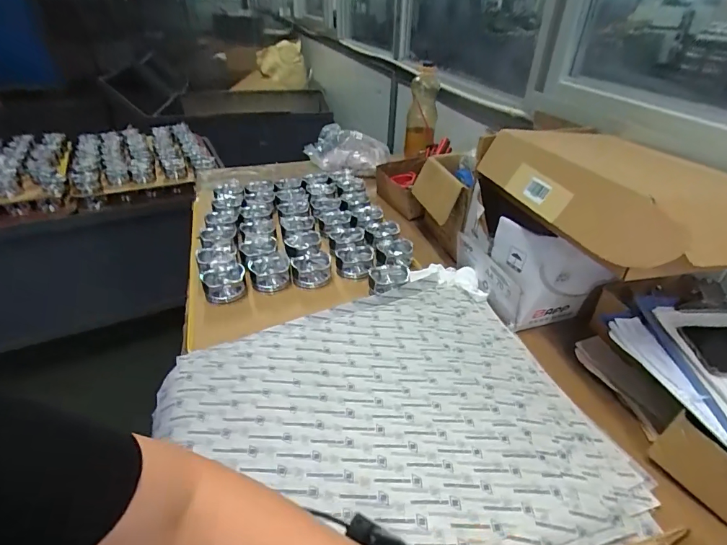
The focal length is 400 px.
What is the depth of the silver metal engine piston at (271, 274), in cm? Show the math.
Edge pixels: (247, 267), (289, 267)
Real size ≈ 8.8 cm
Size in pixels = 289 − 247 = 42 px
Depth = focal length × real size / size in pixels = 400 × 8.8 / 42 = 83.8 cm
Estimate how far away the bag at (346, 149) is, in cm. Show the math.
Edge pixels: (318, 137), (388, 160)
Real size ≈ 24.8 cm
Size in pixels = √((388 − 318)² + (160 − 137)²) = 74 px
Depth = focal length × real size / size in pixels = 400 × 24.8 / 74 = 134.1 cm
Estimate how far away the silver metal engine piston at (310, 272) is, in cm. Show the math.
Edge pixels: (291, 269), (331, 269)
Real size ≈ 8.5 cm
Size in pixels = 331 − 291 = 40 px
Depth = focal length × real size / size in pixels = 400 × 8.5 / 40 = 85.0 cm
